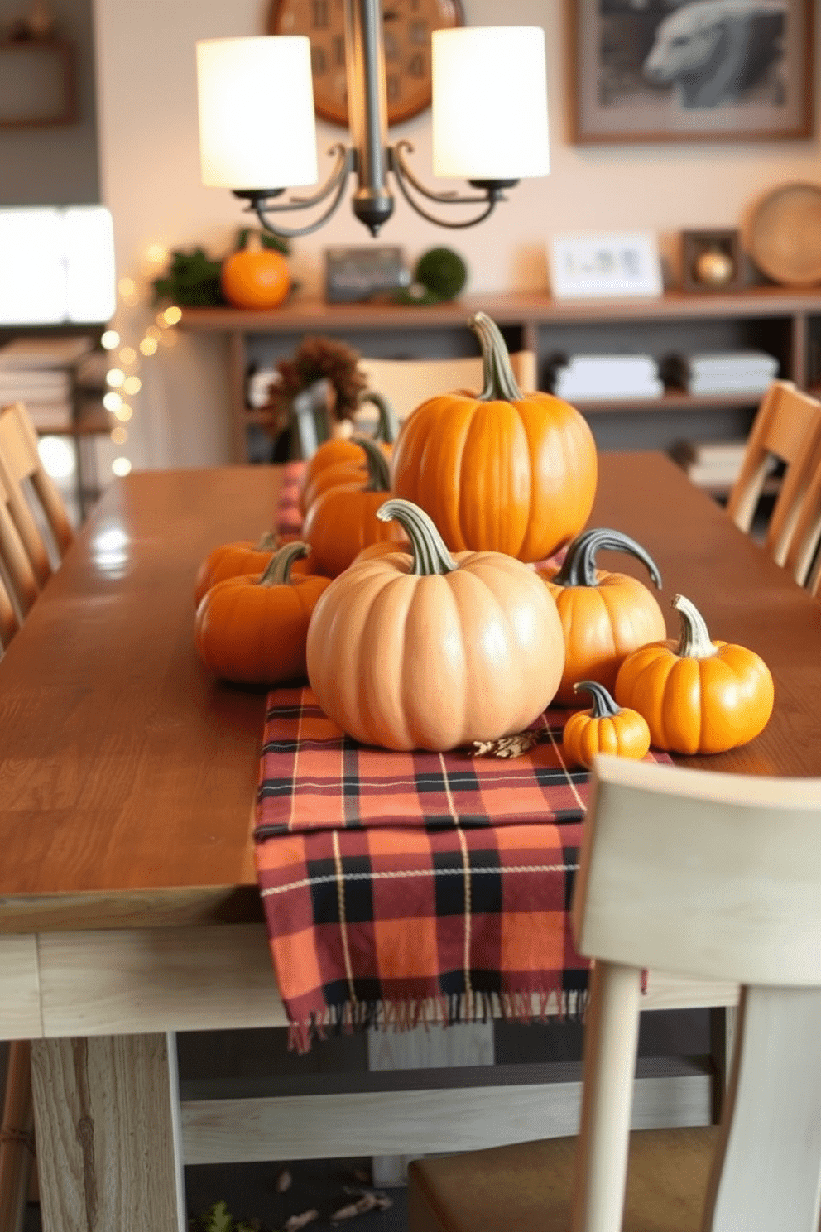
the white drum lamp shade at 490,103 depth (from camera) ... 281 cm.
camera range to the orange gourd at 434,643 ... 211 cm.
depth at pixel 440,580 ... 214 cm.
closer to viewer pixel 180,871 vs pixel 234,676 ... Pixel 180,871.
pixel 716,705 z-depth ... 213 cm.
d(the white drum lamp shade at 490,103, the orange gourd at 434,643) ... 94 cm.
